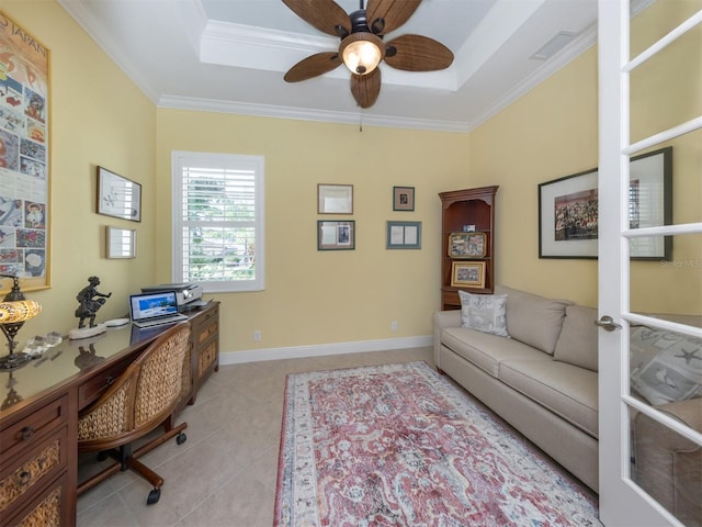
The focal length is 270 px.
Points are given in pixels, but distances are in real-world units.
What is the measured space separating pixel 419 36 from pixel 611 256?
1.61m

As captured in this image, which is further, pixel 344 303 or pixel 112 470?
pixel 344 303

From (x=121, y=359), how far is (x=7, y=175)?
3.48ft

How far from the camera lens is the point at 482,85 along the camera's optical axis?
2.68 m

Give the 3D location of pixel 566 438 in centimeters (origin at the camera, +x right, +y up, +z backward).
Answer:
(117, -95, -148)

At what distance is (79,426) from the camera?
4.23 feet

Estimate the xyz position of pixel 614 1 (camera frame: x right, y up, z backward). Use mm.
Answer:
(1114, 1105, -1146)

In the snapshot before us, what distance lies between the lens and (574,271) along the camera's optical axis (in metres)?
2.26

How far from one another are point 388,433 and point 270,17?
10.8 feet

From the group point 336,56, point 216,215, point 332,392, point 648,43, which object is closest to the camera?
point 648,43

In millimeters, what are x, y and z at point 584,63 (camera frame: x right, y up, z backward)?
(1834, 1575, -2137)

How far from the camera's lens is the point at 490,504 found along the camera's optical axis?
1352mm

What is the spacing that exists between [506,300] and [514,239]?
29.3 inches

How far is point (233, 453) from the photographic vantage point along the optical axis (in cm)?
171

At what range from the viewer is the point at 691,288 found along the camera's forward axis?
105 cm

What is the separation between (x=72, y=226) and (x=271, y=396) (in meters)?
1.89

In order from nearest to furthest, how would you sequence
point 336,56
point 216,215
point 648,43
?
point 648,43 < point 336,56 < point 216,215

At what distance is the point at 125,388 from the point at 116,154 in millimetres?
1928

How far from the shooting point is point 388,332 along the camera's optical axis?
11.3ft

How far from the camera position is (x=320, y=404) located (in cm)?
222

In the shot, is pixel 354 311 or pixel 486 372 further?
pixel 354 311

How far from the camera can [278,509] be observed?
1.34 m

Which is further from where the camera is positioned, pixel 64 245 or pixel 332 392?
pixel 332 392
